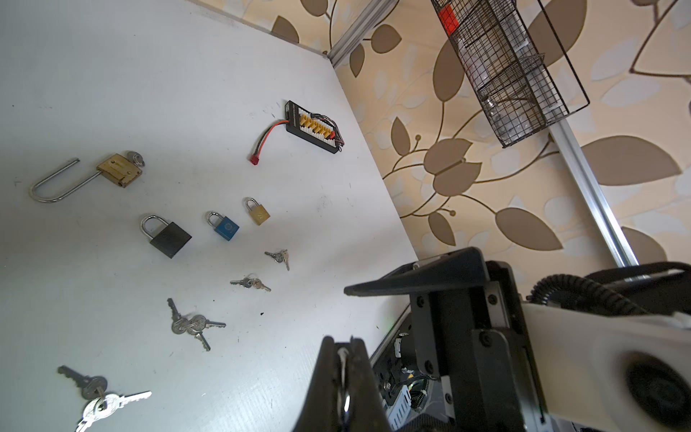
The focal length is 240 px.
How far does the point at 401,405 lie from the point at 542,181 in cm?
56.1

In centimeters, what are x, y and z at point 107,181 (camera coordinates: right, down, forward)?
(-26.9, -3.6, 27.2)

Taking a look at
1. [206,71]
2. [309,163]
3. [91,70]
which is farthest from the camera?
[309,163]

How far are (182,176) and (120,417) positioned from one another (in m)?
0.25

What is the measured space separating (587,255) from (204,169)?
2.628 ft

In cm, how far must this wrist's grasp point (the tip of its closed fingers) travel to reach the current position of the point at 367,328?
41.5

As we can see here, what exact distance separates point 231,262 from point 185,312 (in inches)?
3.02

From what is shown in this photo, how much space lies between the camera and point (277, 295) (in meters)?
0.37

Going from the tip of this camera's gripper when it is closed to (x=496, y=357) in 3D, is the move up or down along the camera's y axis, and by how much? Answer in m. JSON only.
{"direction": "down", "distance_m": 0.019}

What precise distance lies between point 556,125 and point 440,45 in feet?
1.10

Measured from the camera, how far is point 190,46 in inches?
16.19

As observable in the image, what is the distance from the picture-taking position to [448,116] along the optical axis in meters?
0.66

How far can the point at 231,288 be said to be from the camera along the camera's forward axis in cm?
32.5

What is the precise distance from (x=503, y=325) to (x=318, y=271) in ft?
1.10

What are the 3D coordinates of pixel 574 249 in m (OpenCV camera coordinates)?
(0.537, 0.074, 0.562)

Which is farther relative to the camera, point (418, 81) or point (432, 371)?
point (418, 81)

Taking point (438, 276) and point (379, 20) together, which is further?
point (379, 20)

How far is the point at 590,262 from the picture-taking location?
550mm

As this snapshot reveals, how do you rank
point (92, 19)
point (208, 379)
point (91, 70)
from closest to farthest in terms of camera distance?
1. point (208, 379)
2. point (91, 70)
3. point (92, 19)

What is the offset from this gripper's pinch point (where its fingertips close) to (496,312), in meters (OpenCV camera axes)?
(0.089, 0.001, 0.045)

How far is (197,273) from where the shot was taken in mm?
302

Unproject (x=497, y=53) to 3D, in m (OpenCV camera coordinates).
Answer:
(0.343, -0.341, 0.540)

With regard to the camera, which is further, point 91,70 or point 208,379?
point 91,70

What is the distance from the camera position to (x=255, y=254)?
0.36 m

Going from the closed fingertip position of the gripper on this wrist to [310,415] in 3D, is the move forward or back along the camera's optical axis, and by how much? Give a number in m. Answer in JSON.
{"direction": "back", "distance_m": 0.034}

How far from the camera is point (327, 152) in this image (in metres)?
0.58

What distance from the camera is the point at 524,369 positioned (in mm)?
124
